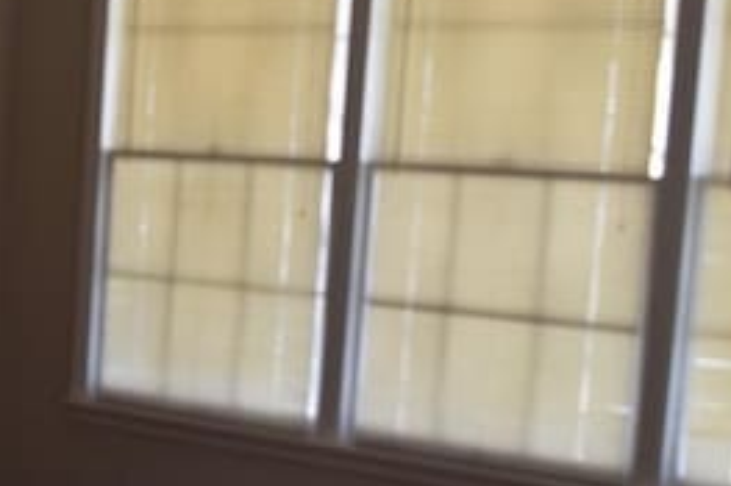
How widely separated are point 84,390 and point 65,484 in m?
0.37

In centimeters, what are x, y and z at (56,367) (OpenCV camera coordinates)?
(-113, 46, 512)

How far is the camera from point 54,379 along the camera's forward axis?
5.13m

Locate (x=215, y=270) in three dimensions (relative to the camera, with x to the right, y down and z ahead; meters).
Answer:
(-0.51, 0.09, 4.82)

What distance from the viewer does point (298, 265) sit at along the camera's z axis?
4647mm

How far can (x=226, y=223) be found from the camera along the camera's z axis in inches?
189

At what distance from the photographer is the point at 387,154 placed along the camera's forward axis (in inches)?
177

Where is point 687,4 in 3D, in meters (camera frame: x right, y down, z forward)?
(0.87, -0.65, 4.02)

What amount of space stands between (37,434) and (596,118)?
2.38 metres

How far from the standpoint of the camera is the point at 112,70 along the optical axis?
5.01 metres

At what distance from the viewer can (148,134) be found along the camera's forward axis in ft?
16.2

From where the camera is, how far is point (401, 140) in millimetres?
4467

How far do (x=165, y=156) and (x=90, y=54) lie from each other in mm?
494

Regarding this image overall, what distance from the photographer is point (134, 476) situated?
16.3 feet

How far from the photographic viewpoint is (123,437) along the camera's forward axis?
4.97m

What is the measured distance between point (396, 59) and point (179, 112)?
2.77 feet

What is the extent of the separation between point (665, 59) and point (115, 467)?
7.71 ft

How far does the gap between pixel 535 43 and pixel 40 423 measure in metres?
2.30
